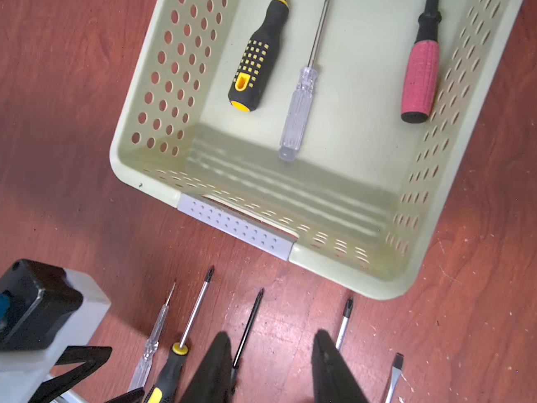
Were the wrist camera rolled upside down about its lens axis, would the red-handled screwdriver at (423, 60) show up to the left or right of the black-and-yellow screwdriver at (258, 60)? left
Which way, rightward or leftward in the camera's view, must the black-and-yellow screwdriver at (258, 60) be slid to knock into the red-handled screwdriver at (423, 60)? rightward
